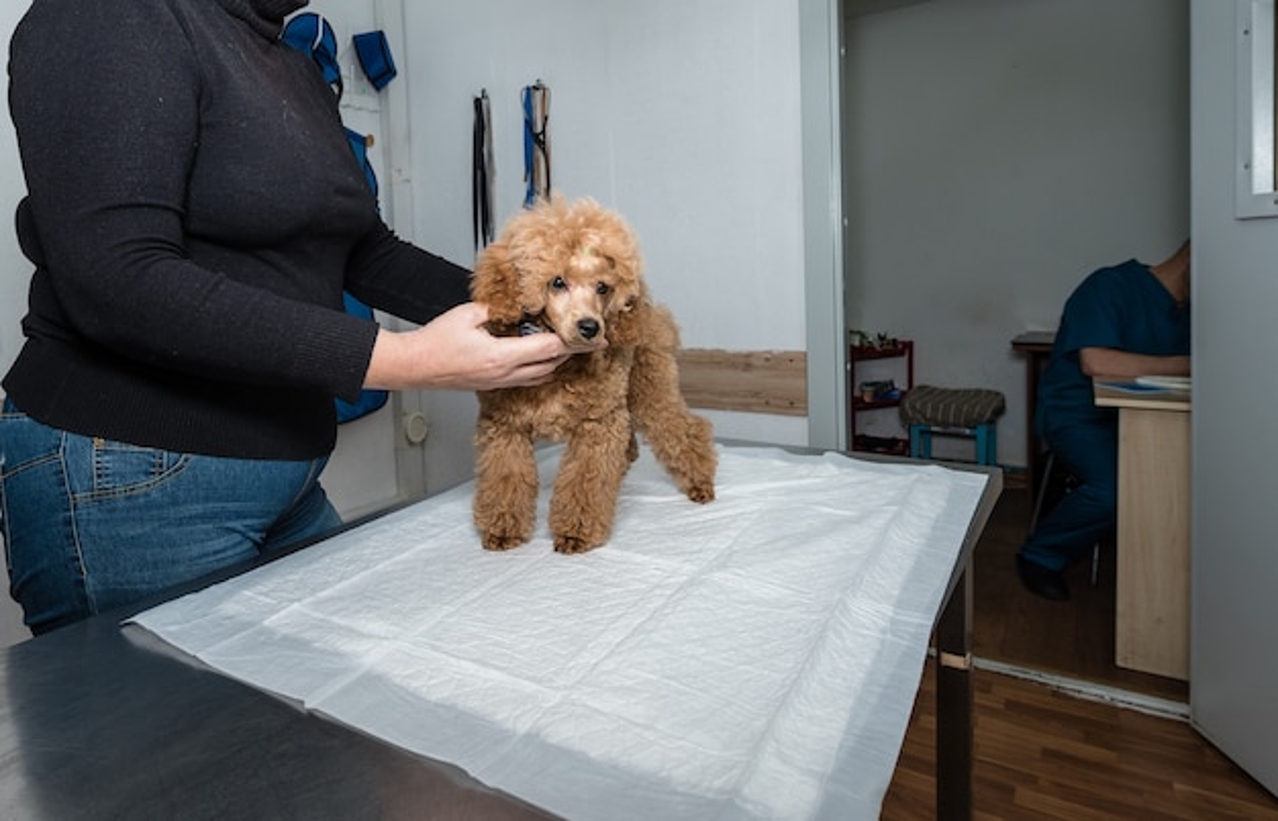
Operator: Camera distance of the seated person in blue scrubs at column 1070, row 417 in feet?
Robot: roughly 8.7ft
Operator: Can you see whether pixel column 586, row 399 or the wooden desk at column 1152, row 532 is farther from the camera?
Robot: the wooden desk at column 1152, row 532
Operator: Determine whether pixel column 1258, row 415 is located at a distance greater than 9ft from the camera.
Robot: nope
Operator: Estimate the distance between the camera and pixel column 652, row 160. [feet]
Robot: roughly 7.6ft
Operator: need distance the wooden desk at column 1152, row 532 to the seated person in blue scrubs at column 1070, row 417
[feet]
Robot: roughly 1.7ft
Operator: What's the z-distance of pixel column 276, row 352 from the camera in feet?
Robot: roughly 3.4ft
